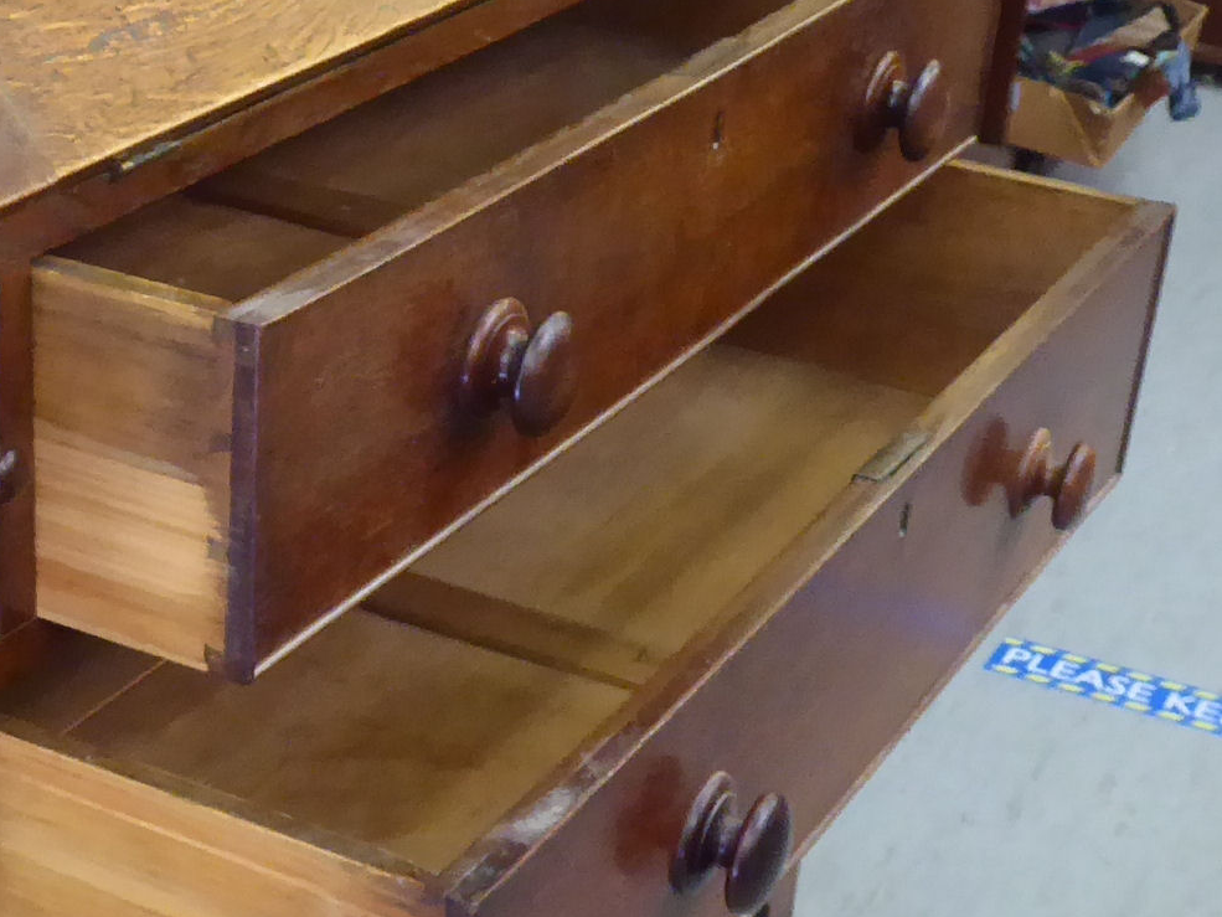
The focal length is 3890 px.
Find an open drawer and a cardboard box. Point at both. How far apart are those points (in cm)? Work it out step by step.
Open drawer: pixel (541, 746), depth ≈ 214.2 cm
Cardboard box: pixel (1083, 118), depth ≈ 395.6 cm
Offset in the image plane ≈ 89.8 cm
Depth offset = 395.6 − 214.2 = 181.4 cm
Straight-line distance = √(offset in the image plane² + depth offset²) = √(89.8² + 181.4²) = 202.4 cm
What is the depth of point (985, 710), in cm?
304.3
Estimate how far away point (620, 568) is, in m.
2.30
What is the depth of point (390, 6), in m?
2.00
